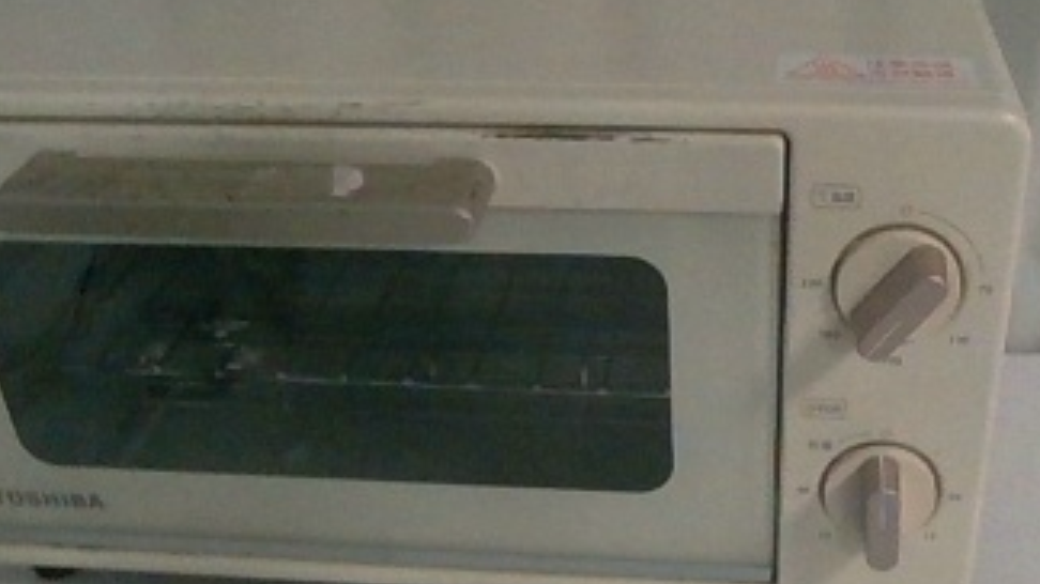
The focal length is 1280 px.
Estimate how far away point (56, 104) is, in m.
0.357
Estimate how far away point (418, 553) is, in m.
0.437
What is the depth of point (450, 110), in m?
0.345
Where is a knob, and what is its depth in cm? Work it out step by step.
Location: (897, 287)
Edge pixels: (844, 315), (952, 252)
Apparent size = sqrt((952 - 844)**2 + (315 - 252)**2) = 125 px
Physical size ~ 3.5 cm
Depth = focal length * physical size / apparent size = 1280 * 3.5 / 125 = 35.8 cm
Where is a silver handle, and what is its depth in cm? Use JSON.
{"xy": [56, 197], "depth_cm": 34.6}
